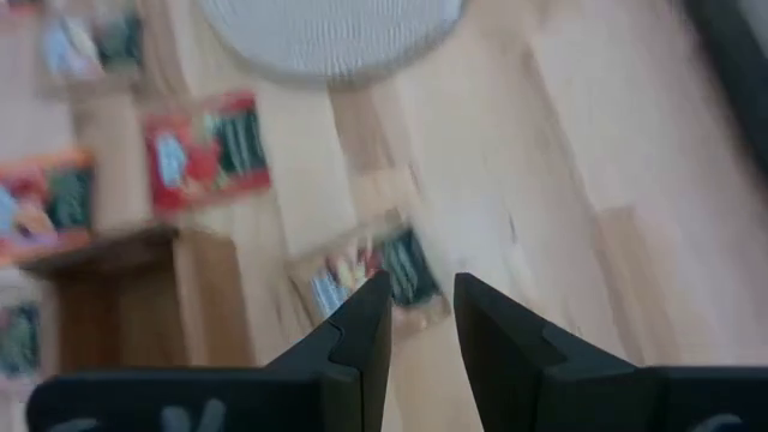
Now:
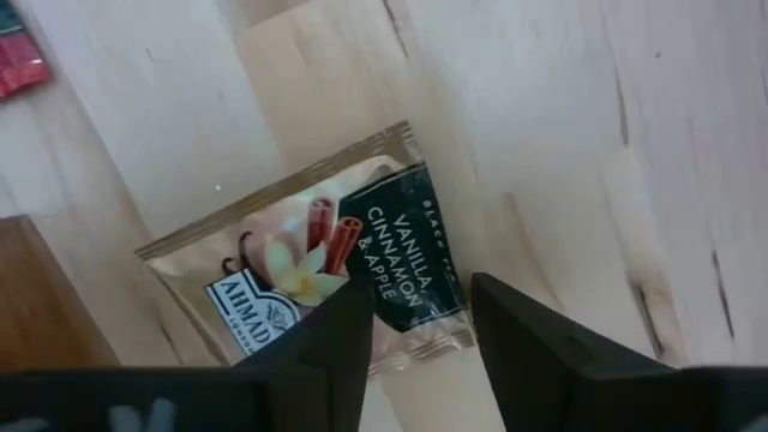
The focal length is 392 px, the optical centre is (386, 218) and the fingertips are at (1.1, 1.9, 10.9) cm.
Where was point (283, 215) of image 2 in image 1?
[347, 246]
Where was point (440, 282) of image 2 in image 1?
[422, 286]
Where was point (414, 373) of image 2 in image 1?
[409, 348]
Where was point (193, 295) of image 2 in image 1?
[304, 283]
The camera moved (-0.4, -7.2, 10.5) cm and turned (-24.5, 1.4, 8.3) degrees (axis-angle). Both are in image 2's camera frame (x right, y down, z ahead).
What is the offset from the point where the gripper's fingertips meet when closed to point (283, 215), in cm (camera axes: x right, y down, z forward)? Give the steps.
Same point in image 1: (347, 246)
Lens distortion: small
Corrected for the turn = (347, 246) rotated by (24.5, -1.4, -8.3) degrees = (326, 79)
Shift in y = 79 - 215 = -136 px
Pixels from centre = 79 - 218 = -139 px
Depth = (focal length * move down - pixels from centre * move ahead) / shift = (392 * (-7.2) - (-139) * 10.5) / (-136) = (-2822.4 - (-1459.5)) / (-136) = -1362.9 / (-136) = 10.0 cm
Right of the camera = (x - centre x) * depth / focal length = (283 - 386) * 10.0 / 392 = -2.6 cm
Down from the camera = (y - centre y) * depth / focal length = (215 - 218) * 10.0 / 392 = -0.1 cm
From the fingertips = (right, down, depth) - fingertips = (-2.6, -0.1, 10.0) - (1.1, 1.9, 10.9) = (-3.7, -2.0, -0.9) cm
Would closing now pinch that exact spot? no
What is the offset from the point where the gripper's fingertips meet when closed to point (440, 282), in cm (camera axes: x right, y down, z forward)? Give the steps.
Same point in image 1: (422, 286)
Lens distortion: small
Corrected for the turn = (422, 286) rotated by (24.5, -1.4, -8.3) degrees = (410, 111)
Shift in y = 111 - 282 = -171 px
Pixels from centre = 111 - 218 = -107 px
Depth = (focal length * move down - pixels from centre * move ahead) / shift = (392 * (-7.2) - (-107) * 10.5) / (-171) = (-2822.4 - (-1123.5)) / (-171) = -1698.9 / (-171) = 9.9 cm
Right of the camera = (x - centre x) * depth / focal length = (440 - 386) * 9.9 / 392 = 1.4 cm
Down from the camera = (y - centre y) * depth / focal length = (282 - 218) * 9.9 / 392 = 1.6 cm
From the fingertips = (right, down, depth) - fingertips = (1.4, 1.6, 9.9) - (1.1, 1.9, 10.9) = (0.3, -0.3, -1.0) cm
Would closing now pinch that exact spot? yes
